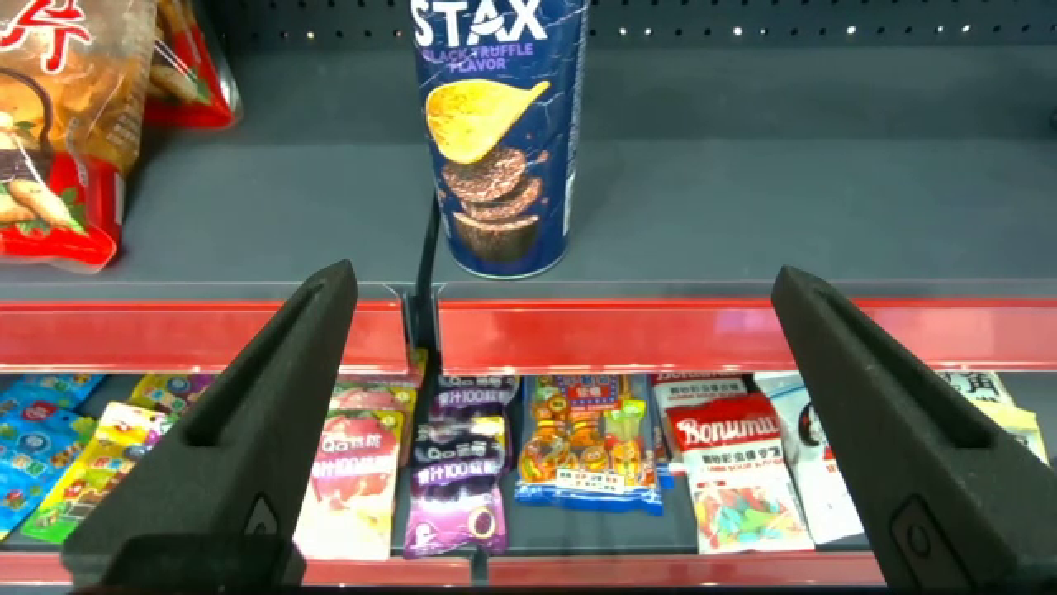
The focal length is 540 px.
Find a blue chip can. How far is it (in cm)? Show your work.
Position in the image: (494, 134)
Opposite edges: (428, 138), (577, 138)
Apparent span = 577 − 428 = 149 px
True span ≈ 6.5 cm
Depth = focal length × true span ÷ apparent span = 540 × 6.5 ÷ 149 = 23.6 cm
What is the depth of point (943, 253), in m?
0.29
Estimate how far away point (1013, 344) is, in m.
0.27
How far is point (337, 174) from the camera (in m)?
0.35
